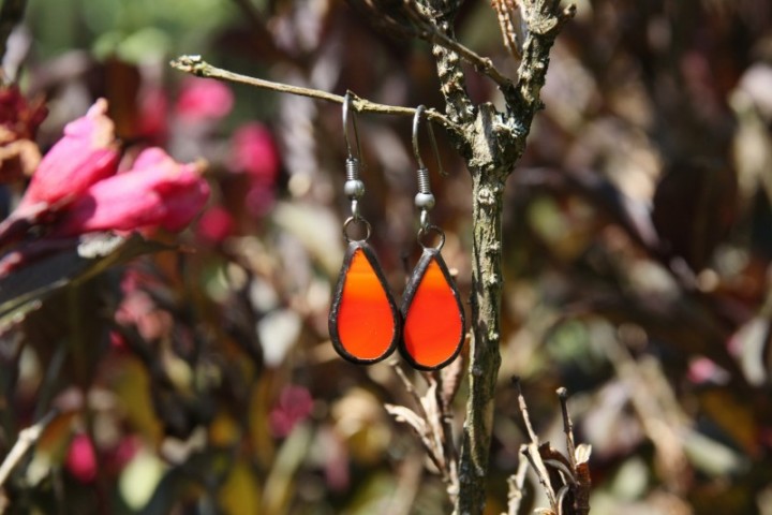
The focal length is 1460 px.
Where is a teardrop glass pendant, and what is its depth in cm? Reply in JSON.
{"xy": [431, 314], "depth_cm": 22.3}
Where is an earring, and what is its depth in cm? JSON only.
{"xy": [360, 279], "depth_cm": 22.3}
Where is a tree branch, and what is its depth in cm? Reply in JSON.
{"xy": [320, 94], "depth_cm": 21.0}
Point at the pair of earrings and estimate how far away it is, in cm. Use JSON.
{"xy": [370, 291], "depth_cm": 22.3}
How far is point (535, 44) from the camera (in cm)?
21.6
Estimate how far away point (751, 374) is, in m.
0.346
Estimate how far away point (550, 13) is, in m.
0.215
